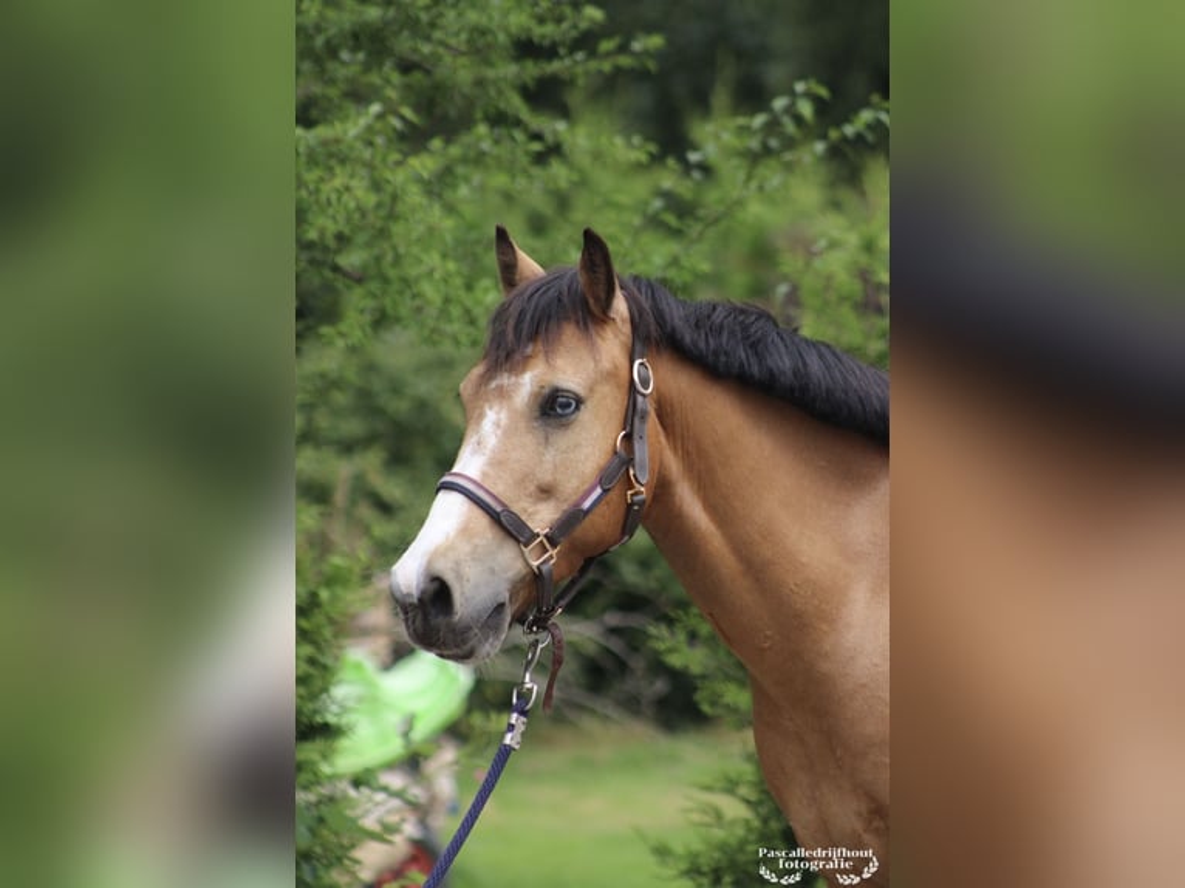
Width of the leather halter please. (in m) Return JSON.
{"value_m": 0.28}

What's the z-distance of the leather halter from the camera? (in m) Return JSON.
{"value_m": 2.72}

